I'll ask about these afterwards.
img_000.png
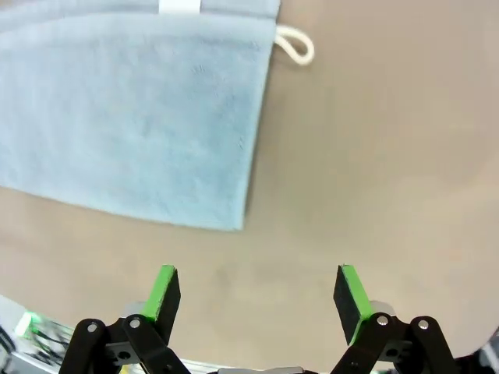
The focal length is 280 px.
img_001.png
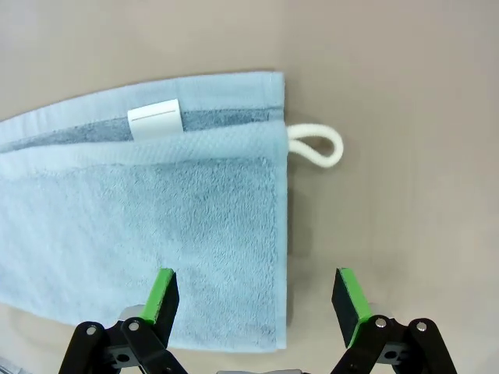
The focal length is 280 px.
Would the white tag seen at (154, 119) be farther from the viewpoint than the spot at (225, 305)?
No
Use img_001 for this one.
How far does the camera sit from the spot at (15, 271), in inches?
About 8.2 in
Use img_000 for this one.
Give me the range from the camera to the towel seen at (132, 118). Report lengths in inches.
About 7.9 in
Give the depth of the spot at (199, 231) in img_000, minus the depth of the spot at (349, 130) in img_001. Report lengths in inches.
4.0 in
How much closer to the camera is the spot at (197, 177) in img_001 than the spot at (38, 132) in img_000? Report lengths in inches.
2.4 in
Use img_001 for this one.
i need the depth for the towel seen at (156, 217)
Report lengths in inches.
About 6.3 in
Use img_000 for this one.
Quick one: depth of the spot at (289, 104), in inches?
About 7.6 in
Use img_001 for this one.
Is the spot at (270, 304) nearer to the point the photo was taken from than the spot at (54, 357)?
Yes
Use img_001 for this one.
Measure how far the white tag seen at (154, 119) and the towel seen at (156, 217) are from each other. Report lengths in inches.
About 2.3 in
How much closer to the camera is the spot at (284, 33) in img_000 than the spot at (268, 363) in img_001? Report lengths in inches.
1.6 in
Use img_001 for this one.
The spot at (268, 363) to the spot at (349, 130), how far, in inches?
About 7.8 in
